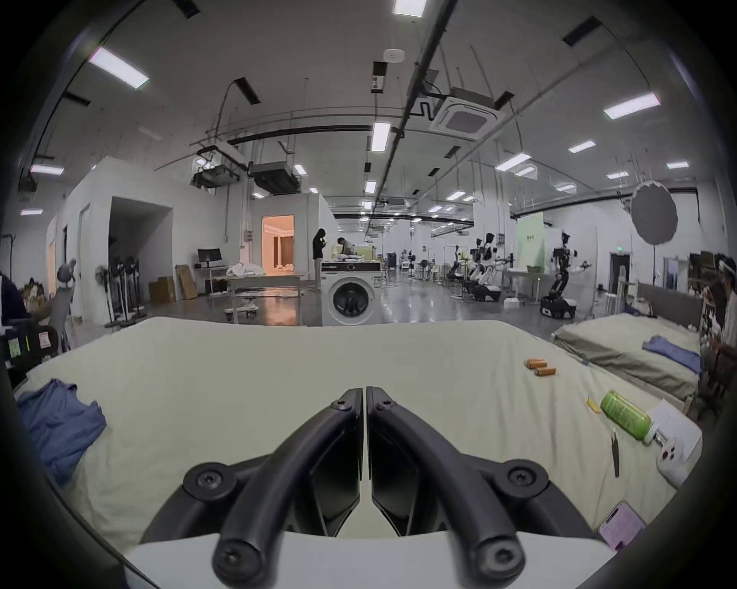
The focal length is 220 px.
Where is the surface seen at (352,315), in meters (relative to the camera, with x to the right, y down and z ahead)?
(-0.165, 0.211, 2.226)

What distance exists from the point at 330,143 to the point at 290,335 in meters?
8.212

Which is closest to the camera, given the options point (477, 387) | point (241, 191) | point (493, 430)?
point (493, 430)

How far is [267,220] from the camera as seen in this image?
6.894 m

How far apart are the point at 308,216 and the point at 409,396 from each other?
7086 mm

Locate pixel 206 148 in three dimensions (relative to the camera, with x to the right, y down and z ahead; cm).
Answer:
(-385.2, -347.7, 345.3)

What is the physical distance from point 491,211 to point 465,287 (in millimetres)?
2920

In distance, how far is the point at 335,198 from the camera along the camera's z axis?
29.299 feet

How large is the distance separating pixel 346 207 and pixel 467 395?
31.044 ft

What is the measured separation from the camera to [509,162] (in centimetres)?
395.9

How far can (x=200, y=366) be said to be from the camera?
0.506 m

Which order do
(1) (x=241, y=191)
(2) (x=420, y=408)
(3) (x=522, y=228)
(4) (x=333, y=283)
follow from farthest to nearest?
(1) (x=241, y=191) → (3) (x=522, y=228) → (4) (x=333, y=283) → (2) (x=420, y=408)

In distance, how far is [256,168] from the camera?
484.1cm

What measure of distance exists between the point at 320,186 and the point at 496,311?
28.166 ft

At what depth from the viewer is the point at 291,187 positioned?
236.30 inches

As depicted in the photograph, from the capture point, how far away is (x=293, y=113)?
440.1cm

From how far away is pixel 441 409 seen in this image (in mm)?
395

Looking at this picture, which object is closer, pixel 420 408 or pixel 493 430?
pixel 493 430

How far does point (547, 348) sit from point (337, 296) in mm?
1870

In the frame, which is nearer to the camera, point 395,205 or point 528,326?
point 528,326

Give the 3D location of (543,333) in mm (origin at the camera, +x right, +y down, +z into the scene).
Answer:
(2389, 536, 2325)

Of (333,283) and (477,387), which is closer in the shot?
(477,387)

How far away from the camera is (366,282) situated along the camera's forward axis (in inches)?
82.84
